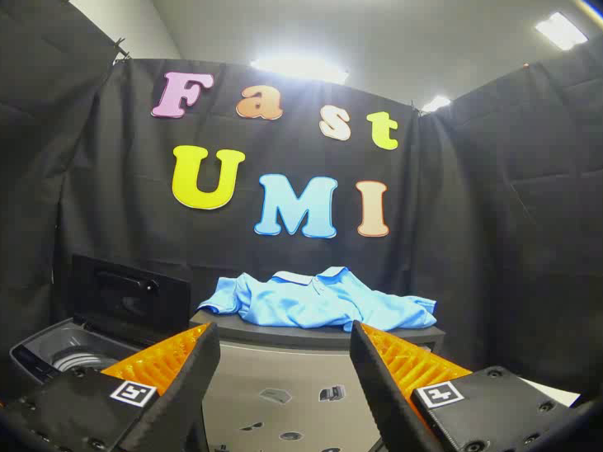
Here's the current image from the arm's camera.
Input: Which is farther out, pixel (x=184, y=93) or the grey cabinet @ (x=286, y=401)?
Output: pixel (x=184, y=93)
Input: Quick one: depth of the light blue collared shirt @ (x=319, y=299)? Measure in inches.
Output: Depth: 16.4 in.
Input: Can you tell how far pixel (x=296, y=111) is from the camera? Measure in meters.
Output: Pixel (x=296, y=111) sits about 1.246 m away.
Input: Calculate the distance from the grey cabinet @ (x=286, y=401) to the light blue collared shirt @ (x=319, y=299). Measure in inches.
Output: It comes to 7.8 in.
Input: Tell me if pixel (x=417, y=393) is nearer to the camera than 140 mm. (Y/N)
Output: Y
